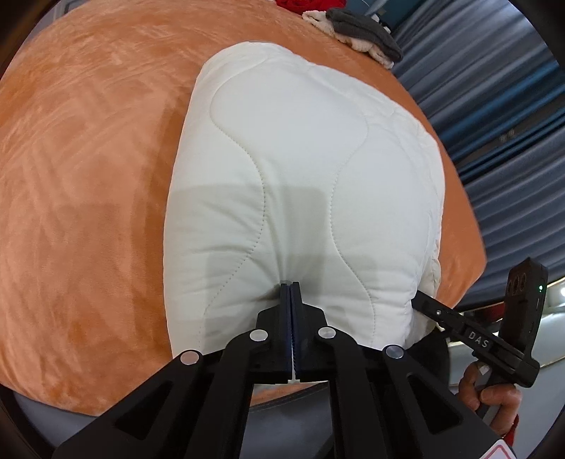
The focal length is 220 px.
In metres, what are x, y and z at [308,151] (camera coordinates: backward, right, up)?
(-0.123, 0.015, 0.051)

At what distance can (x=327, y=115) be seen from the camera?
133mm

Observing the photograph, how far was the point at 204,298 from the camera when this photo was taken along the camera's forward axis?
0.343 feet

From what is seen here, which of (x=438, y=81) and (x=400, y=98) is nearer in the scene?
(x=400, y=98)

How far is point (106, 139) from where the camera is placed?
137 mm

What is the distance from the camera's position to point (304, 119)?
0.13 m

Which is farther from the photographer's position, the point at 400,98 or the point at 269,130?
the point at 400,98

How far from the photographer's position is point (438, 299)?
1.020 feet

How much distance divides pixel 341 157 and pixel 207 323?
12.4 cm

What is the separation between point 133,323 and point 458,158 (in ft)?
5.15

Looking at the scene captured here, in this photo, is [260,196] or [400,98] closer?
[260,196]

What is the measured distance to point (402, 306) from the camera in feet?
0.46

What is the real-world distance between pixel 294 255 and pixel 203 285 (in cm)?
5.1

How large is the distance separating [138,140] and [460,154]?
5.010 feet

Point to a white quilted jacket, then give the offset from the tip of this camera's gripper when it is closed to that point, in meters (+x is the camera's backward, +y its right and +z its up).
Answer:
(300, 169), offset (0.010, 0.010, 0.074)

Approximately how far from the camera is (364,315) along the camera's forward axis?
127 mm

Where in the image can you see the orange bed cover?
[88,159]

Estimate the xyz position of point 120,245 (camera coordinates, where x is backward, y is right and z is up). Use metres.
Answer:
(-0.132, -0.122, -0.005)

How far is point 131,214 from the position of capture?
0.14m
